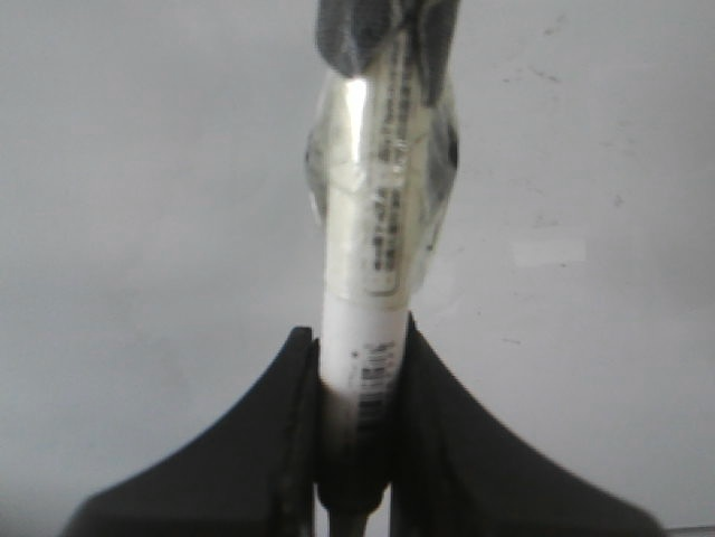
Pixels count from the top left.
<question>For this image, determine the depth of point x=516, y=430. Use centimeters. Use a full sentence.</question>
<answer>The distance between the camera and point x=516, y=430 comes out to 26.5 cm.</answer>
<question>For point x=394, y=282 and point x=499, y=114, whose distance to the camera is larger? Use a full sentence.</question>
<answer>From the camera's viewpoint, the farther of point x=394, y=282 and point x=499, y=114 is point x=499, y=114.</answer>
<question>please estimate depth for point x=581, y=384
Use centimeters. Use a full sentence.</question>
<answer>In this image, the depth of point x=581, y=384 is roughly 24.8 cm.</answer>
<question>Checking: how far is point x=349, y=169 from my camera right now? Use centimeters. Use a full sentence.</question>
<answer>Point x=349, y=169 lies at roughly 8.3 cm from the camera.</answer>
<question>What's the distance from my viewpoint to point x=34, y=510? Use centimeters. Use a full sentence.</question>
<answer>The distance from the camera to point x=34, y=510 is 28.8 cm.</answer>
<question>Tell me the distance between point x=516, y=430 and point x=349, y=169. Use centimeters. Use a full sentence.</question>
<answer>Measured in 3D, the distance from point x=516, y=430 to point x=349, y=169 is 22.2 cm.</answer>
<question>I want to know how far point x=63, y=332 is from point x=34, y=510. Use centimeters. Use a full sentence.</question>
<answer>Point x=63, y=332 and point x=34, y=510 sit about 13.6 cm from each other.</answer>
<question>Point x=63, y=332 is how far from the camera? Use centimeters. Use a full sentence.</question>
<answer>The scene depth at point x=63, y=332 is 21.8 cm.</answer>
